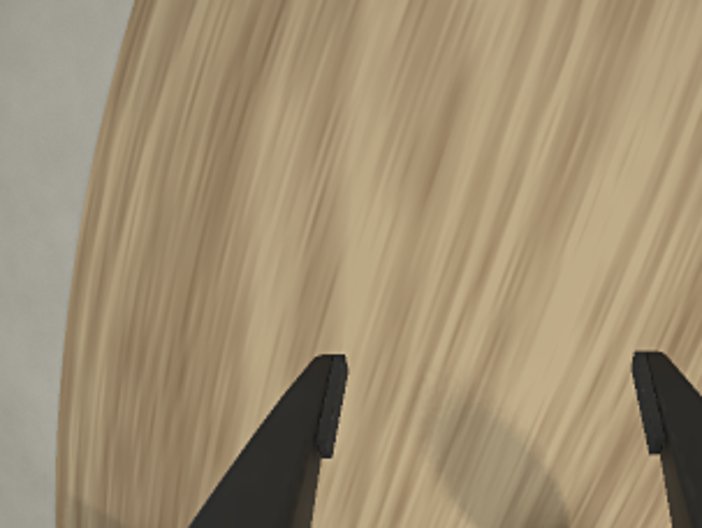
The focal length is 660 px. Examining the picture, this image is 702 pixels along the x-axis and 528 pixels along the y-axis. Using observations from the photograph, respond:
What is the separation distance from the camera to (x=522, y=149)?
24.6 centimetres

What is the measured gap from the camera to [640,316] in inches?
9.90

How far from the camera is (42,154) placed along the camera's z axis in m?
0.286

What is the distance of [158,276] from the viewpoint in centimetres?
28.7

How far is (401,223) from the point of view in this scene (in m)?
0.261

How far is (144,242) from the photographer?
0.284 m

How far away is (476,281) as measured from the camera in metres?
0.261

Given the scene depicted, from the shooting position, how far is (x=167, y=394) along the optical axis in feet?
0.984
